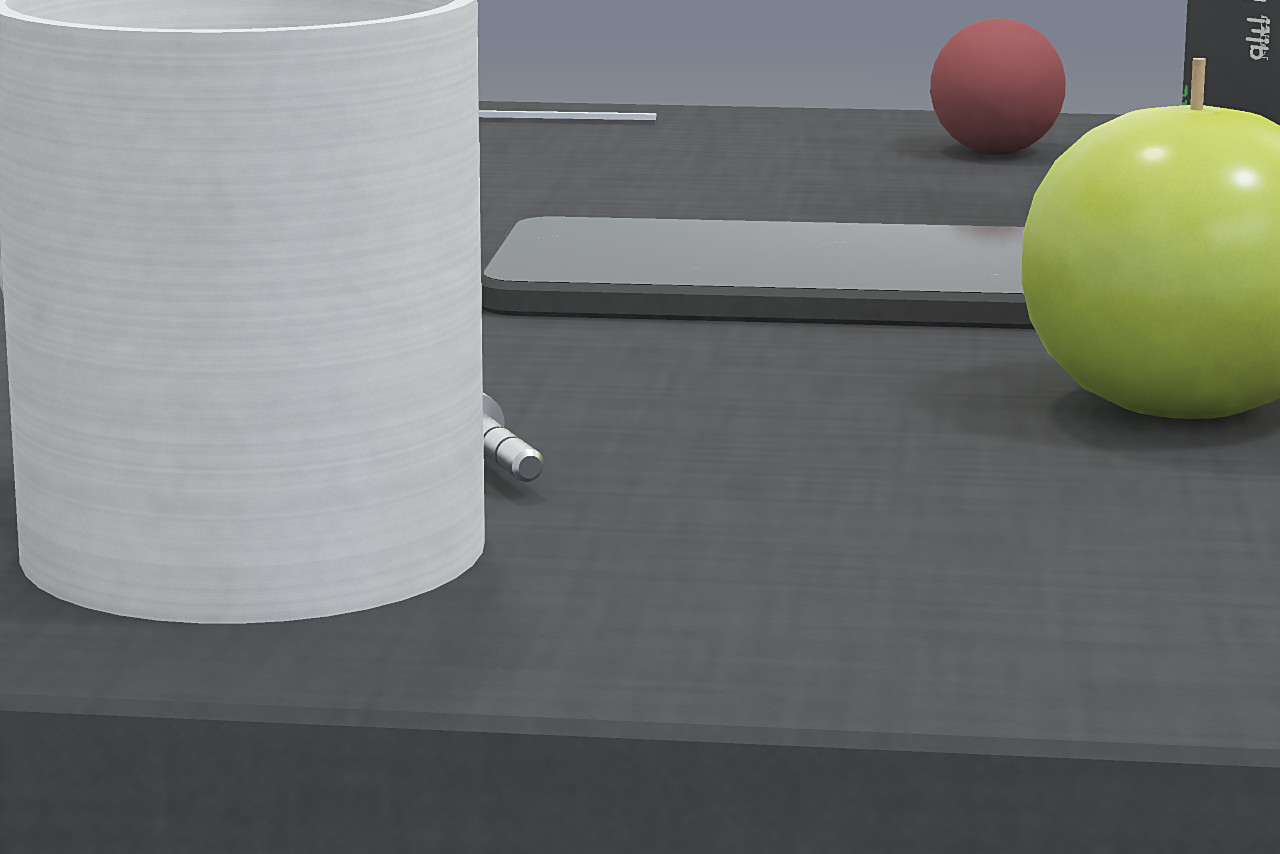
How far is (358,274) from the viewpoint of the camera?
47.6 cm

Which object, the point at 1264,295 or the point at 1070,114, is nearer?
the point at 1264,295

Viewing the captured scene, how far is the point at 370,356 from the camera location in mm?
481

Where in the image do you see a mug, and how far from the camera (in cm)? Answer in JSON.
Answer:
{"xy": [242, 302], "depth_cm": 47.0}

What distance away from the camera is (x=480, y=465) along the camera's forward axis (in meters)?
0.515

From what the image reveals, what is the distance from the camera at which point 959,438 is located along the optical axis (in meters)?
0.589

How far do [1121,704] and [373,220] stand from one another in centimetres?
14.1

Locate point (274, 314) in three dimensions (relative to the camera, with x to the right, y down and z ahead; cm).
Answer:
(-5.8, -1.8, 47.2)

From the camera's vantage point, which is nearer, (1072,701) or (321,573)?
(1072,701)

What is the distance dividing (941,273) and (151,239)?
268mm

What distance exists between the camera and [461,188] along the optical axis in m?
0.493

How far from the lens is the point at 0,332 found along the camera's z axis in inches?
26.41

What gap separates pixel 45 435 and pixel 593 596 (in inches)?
3.73

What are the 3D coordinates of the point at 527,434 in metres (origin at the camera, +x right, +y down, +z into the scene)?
(-0.022, 0.002, 0.592)

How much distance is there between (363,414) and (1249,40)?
32.8cm

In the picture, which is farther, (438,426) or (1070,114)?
(1070,114)

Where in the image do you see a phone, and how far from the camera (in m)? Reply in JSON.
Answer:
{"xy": [759, 272], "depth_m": 0.693}

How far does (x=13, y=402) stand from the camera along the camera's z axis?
0.501m

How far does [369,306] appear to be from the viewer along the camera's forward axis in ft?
1.570
